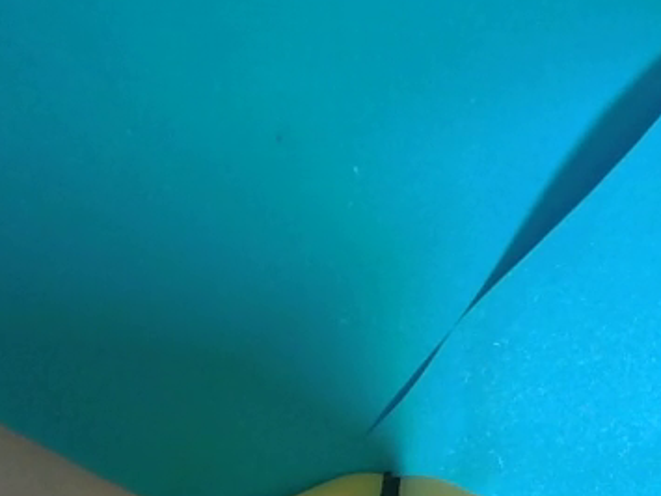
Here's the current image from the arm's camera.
Quick one: the point at 306,135 nearer the lens than the point at 626,252? True or false? -> True.
how far away is the point at 542,73 from the point at 414,243 -> Best guess: 2.5cm.
If I'm looking through this camera, how far away is the point at 296,245? -> 7.7cm.
